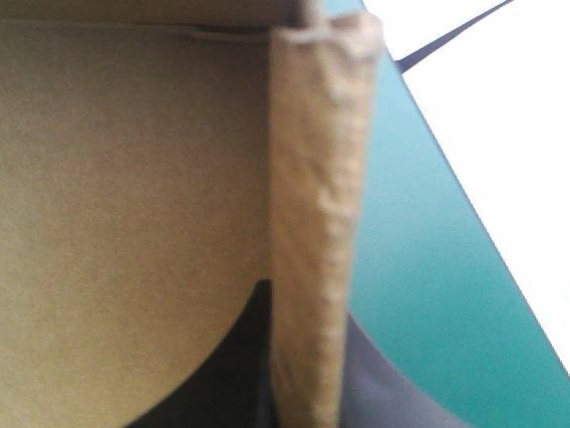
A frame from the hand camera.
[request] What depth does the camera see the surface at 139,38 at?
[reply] roughly 14.9 cm
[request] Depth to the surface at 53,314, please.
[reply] roughly 16.6 cm
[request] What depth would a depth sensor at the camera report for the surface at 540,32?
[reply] roughly 34.4 cm
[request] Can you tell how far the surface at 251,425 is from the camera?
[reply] roughly 6.5 cm
